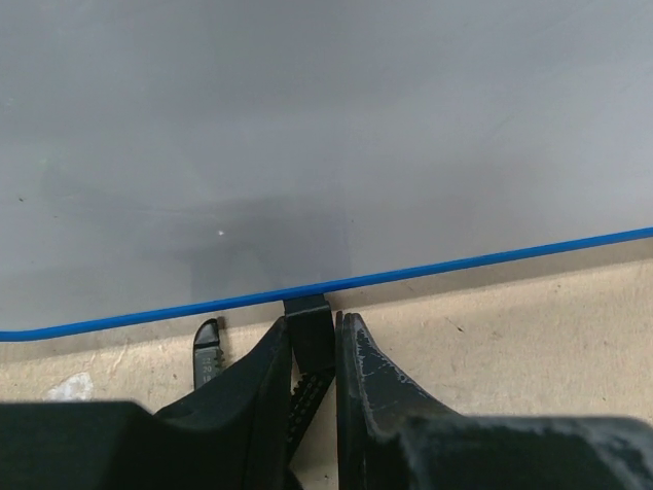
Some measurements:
What's the range from the camera to the spot at (311, 470)?
The spot at (311, 470) sits 15.2 cm from the camera.

Let me know the depth of the spot at (68, 267).
The estimated depth of the spot at (68, 267) from the camera is 12.6 cm.

depth of the spot at (161, 333)
From the lens, the spot at (161, 333) is about 15.3 cm away.

The spot at (639, 328) from the spot at (68, 267), distance?
In the real scene, the spot at (639, 328) and the spot at (68, 267) are separated by 19.7 cm, point to point.

